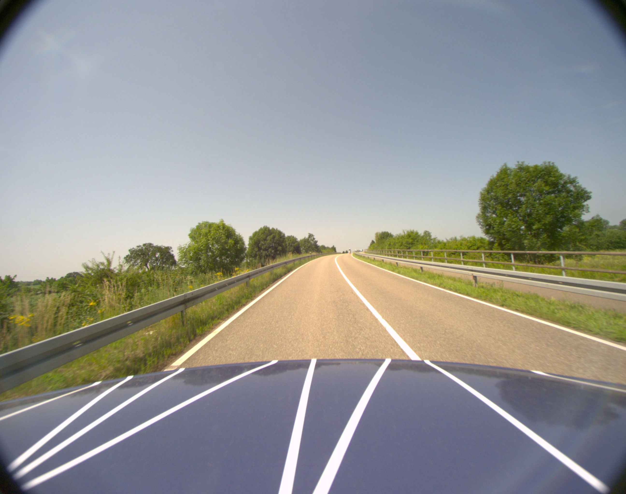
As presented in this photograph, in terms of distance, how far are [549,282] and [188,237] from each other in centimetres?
2016

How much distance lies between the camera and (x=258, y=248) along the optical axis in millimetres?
30245

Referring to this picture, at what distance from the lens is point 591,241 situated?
11386 millimetres

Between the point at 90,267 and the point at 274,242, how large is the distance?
74.3 feet

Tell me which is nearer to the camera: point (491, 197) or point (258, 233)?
point (491, 197)

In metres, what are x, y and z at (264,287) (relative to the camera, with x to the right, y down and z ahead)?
(-2.06, 1.55, 9.04)

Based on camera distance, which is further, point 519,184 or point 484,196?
point 484,196

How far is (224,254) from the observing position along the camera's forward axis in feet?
49.6

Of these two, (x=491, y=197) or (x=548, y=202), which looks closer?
(x=548, y=202)

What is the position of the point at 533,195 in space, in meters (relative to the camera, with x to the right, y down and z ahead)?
(12.04, -2.96, 12.06)

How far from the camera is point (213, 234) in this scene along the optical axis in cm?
1494

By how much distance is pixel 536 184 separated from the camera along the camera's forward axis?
12057 mm

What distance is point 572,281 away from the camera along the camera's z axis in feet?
28.4

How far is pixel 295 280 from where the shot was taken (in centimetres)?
1186

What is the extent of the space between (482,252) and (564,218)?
5313mm

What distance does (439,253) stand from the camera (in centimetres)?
1910

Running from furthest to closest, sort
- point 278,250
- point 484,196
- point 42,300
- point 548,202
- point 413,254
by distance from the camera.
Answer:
point 278,250 → point 413,254 → point 484,196 → point 548,202 → point 42,300

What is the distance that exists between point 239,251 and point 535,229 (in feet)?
58.0

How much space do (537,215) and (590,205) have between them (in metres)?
2.94

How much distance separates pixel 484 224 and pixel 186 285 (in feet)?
54.8

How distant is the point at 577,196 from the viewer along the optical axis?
39.0ft

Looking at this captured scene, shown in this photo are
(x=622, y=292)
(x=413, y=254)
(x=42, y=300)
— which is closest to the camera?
(x=42, y=300)

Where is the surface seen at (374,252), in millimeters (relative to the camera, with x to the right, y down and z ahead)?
(13514, 776, 49378)
